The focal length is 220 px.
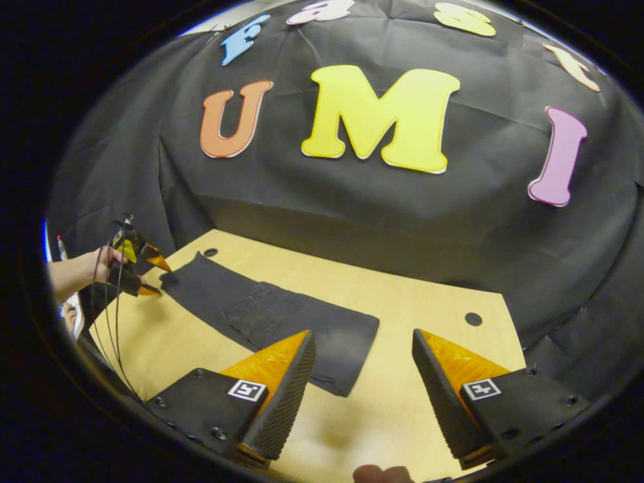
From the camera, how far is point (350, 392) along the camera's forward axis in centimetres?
30.0

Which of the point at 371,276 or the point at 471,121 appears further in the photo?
the point at 371,276

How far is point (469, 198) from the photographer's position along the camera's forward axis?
0.391 m

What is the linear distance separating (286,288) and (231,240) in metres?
0.369

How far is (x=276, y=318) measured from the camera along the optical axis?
0.427 m

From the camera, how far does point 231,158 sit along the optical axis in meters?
0.619

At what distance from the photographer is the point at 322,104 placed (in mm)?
441

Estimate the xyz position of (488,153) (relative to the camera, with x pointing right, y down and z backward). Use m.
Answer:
(0.344, -0.224, -0.324)

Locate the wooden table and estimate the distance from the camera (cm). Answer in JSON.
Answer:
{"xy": [402, 349], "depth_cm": 38.0}

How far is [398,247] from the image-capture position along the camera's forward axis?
54.9 centimetres

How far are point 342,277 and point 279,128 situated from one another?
0.515m

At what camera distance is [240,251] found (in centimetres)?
72.2

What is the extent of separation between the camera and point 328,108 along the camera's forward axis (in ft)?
1.441

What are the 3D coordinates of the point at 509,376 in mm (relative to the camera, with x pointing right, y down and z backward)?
(77, 68, -48)

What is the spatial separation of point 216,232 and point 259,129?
522 millimetres

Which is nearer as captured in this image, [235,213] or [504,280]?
[504,280]

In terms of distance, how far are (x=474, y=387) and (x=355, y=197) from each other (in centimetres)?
50.9
